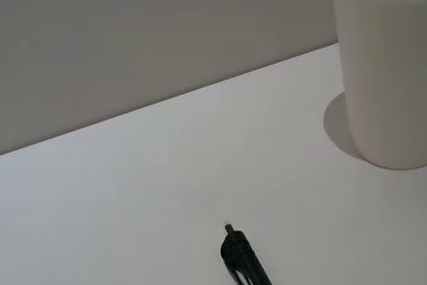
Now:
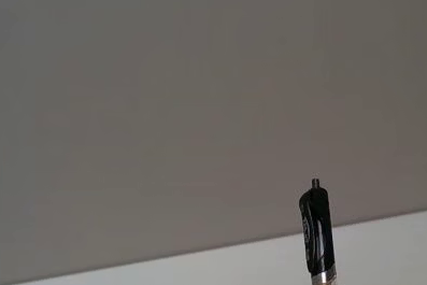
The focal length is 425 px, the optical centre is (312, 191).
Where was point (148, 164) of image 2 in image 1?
out of view
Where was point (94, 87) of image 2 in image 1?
out of view
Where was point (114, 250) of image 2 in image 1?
out of view
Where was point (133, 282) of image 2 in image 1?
out of view
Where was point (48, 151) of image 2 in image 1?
out of view
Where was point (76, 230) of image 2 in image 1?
out of view
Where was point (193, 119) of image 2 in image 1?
out of view
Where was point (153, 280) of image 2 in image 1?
out of view
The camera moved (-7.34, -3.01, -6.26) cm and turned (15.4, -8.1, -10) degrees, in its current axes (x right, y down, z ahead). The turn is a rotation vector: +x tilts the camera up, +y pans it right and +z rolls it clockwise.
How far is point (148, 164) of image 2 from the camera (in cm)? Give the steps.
Same point in image 1: out of view, so can't triangulate
Depth ≈ 31.9 cm
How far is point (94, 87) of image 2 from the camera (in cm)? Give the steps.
Same point in image 1: out of view, so can't triangulate
Depth ≈ 28.3 cm
